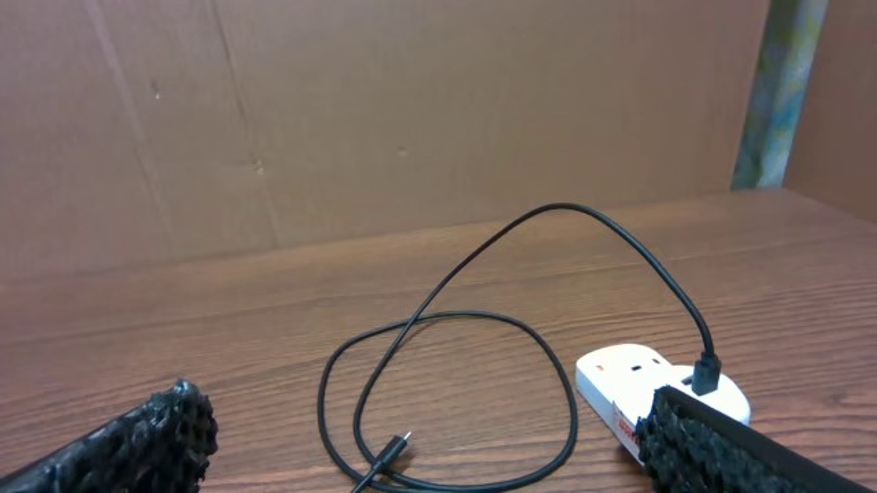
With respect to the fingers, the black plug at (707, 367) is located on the right.
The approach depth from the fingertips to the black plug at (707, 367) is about 0.116m.
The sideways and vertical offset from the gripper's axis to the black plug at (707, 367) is 0.145m to the right and 0.087m down.
